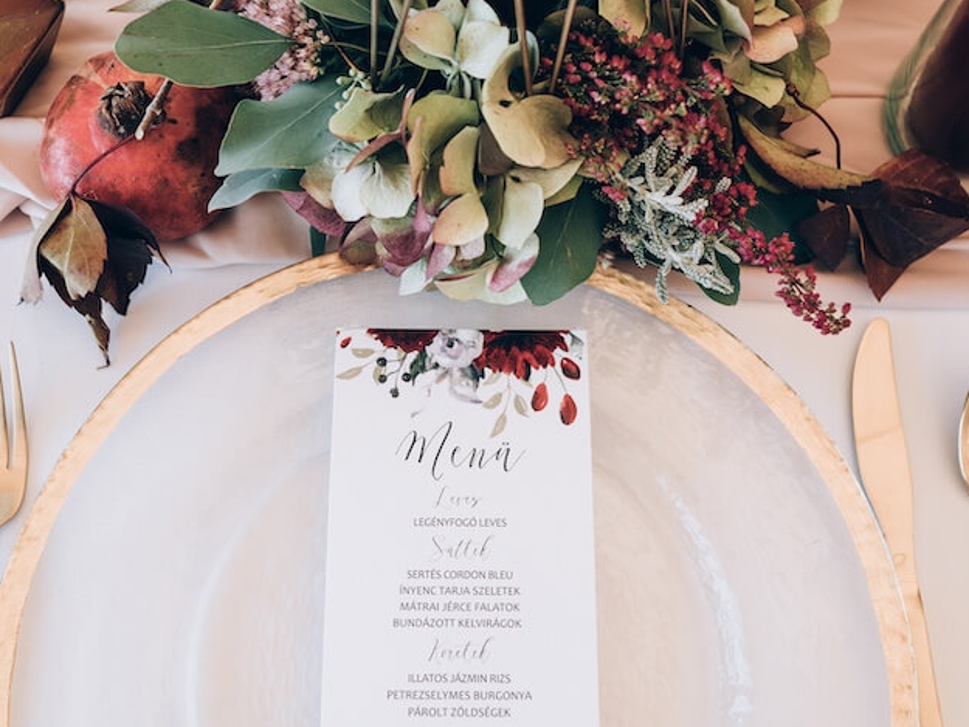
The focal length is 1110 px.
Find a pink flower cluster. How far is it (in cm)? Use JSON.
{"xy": [687, 123], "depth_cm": 37.0}
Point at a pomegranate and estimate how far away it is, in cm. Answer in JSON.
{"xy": [131, 161], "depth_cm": 43.1}
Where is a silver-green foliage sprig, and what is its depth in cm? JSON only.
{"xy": [668, 220], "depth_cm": 39.1}
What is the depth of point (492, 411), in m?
0.422
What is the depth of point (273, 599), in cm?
40.0
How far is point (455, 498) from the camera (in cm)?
41.0
